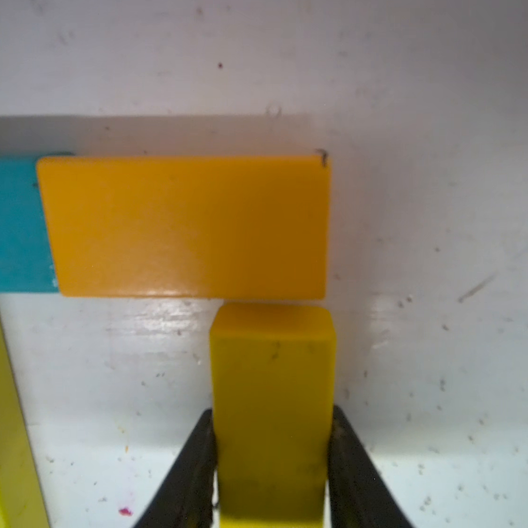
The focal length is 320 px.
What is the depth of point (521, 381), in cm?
8.8
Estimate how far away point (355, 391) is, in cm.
9.2
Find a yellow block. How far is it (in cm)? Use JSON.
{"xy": [270, 342], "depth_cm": 7.0}
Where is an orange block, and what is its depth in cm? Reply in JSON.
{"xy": [163, 226], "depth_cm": 6.6}
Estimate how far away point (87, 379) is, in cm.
9.4
